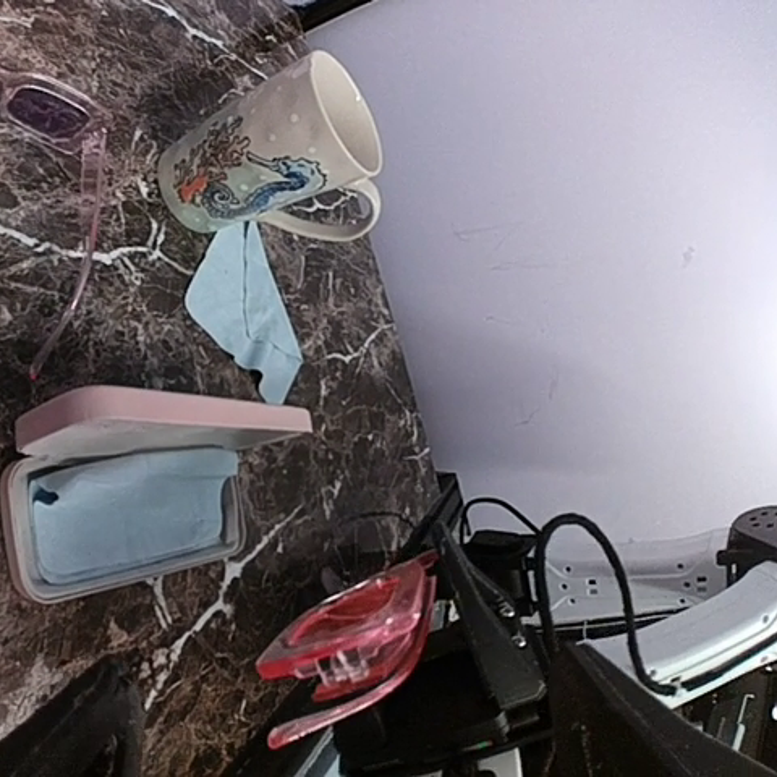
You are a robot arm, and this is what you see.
pixel of the open pink case: (x=131, y=504)
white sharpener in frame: No
jaw alignment to the patterned mug @ (x=271, y=154): Left by 4.4 centimetres; up by 9.0 centimetres
